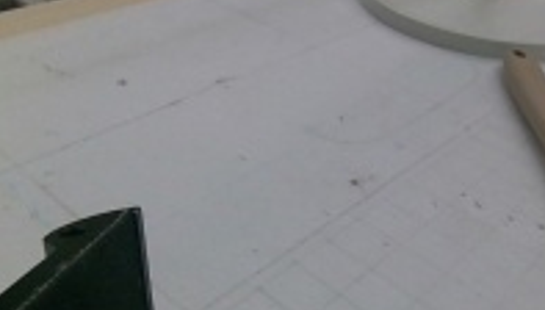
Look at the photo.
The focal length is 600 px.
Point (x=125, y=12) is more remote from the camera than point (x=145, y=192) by 16 cm.
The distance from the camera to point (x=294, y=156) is 30 cm.
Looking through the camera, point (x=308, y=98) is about 35 cm away.
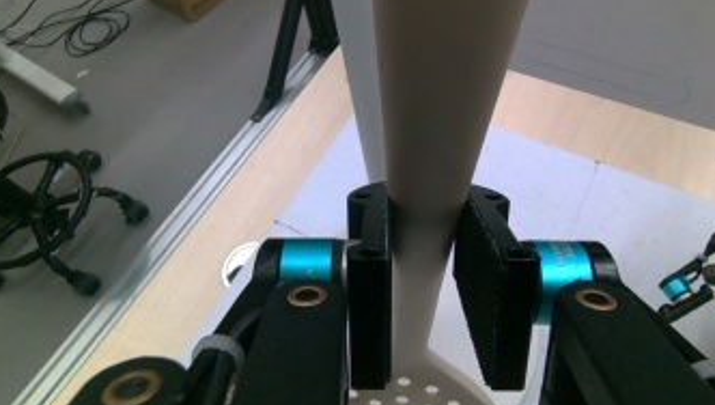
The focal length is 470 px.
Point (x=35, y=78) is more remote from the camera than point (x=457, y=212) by 137 cm.
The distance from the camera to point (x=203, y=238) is 48 cm.
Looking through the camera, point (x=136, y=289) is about 114 cm away.
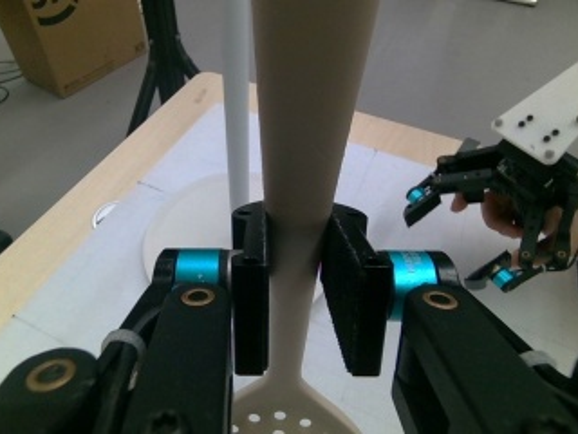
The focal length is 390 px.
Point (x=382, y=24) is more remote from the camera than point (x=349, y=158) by 177 cm.
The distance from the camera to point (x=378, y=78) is 194 cm.
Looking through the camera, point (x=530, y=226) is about 32 cm away.
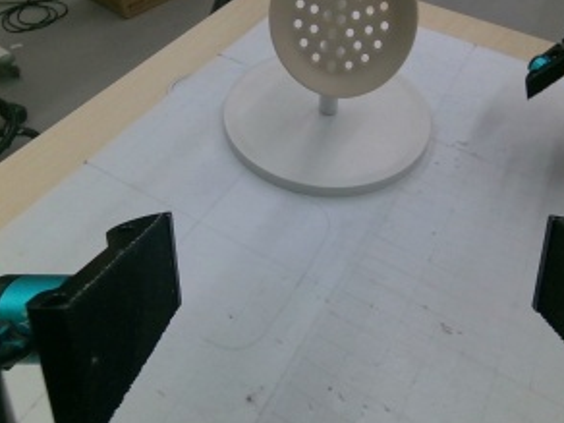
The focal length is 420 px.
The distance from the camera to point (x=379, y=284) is 32 cm.
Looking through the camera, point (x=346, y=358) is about 28 cm away.
